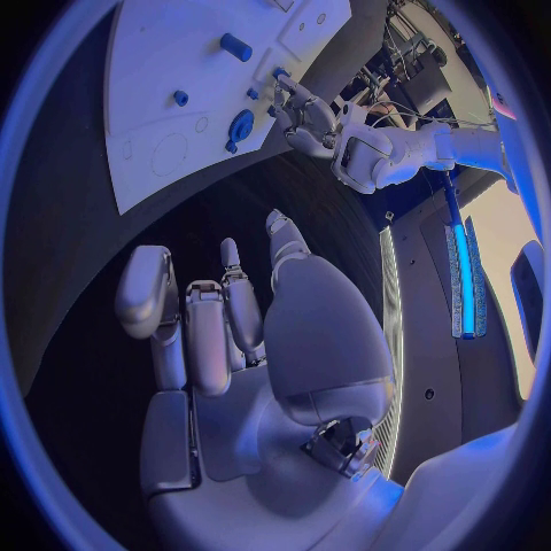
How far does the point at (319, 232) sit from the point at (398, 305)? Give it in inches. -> approx. 48.5 in
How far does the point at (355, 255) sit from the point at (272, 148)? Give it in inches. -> approx. 55.8 in
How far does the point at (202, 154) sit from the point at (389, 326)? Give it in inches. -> approx. 74.7 in
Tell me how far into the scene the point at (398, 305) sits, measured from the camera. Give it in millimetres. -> approx. 1433 mm
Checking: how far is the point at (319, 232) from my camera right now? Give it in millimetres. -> approx. 1268 mm
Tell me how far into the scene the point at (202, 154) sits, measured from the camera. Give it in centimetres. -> approx. 23.3 cm
